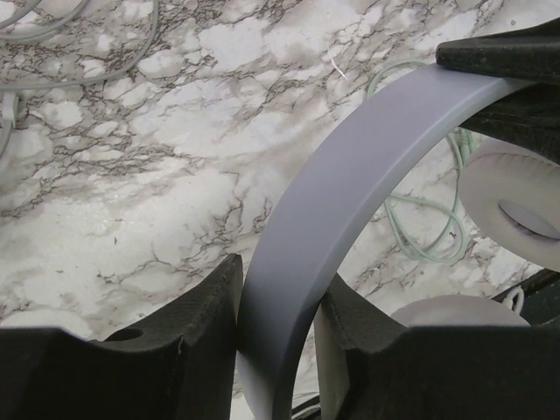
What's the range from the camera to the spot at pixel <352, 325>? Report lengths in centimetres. Roughly 7.7 cm.
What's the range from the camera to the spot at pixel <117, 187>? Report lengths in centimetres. Roughly 34.7 cm.
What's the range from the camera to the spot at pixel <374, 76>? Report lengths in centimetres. Roughly 37.1 cm.
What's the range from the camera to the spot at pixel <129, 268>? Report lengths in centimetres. Roughly 35.8 cm.
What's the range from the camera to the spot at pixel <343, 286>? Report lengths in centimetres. Roughly 10.5 cm.
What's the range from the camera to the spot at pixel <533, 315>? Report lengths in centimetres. Roughly 43.7 cm.
